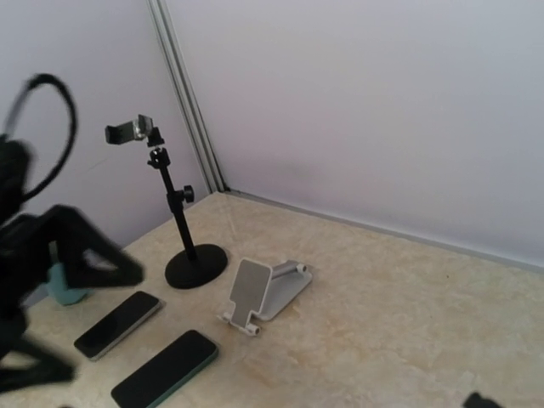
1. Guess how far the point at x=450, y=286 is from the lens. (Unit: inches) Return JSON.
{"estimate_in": 21.9}
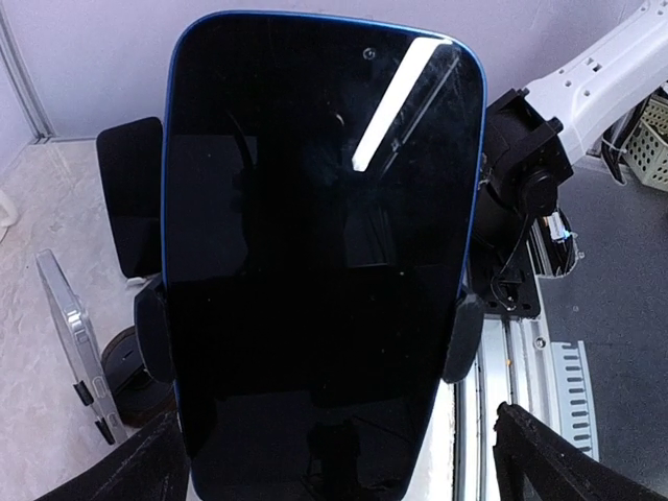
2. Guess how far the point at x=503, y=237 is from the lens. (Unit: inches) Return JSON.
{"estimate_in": 12.9}
